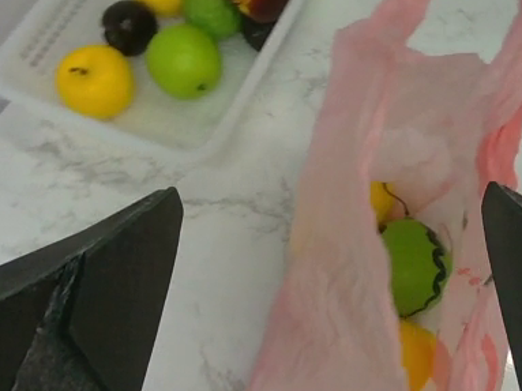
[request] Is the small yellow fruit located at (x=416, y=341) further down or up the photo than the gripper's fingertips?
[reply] down
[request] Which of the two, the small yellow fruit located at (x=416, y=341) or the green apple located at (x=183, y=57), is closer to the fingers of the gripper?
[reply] the small yellow fruit
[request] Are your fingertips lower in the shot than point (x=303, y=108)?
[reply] yes
